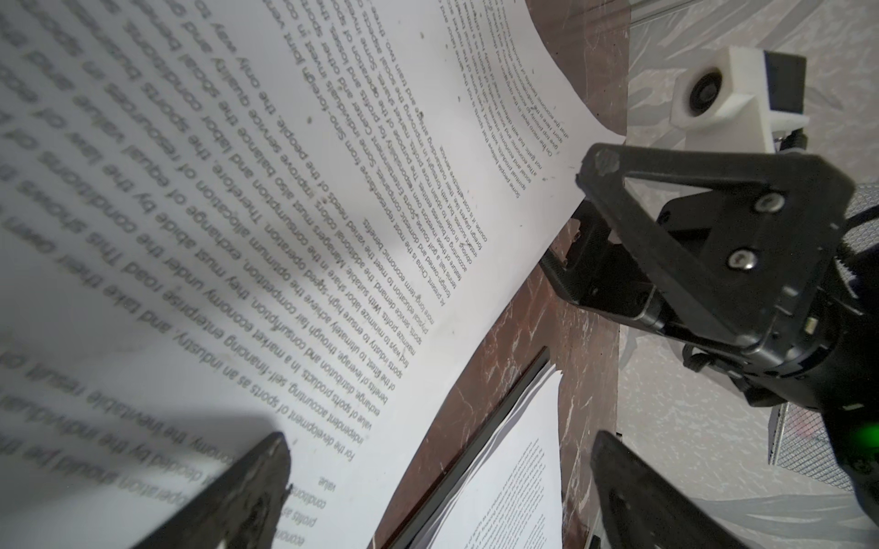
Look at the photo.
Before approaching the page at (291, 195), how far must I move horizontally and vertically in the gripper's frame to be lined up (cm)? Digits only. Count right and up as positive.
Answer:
(-4.4, 6.5)
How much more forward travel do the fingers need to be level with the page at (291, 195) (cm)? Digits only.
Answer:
3.3
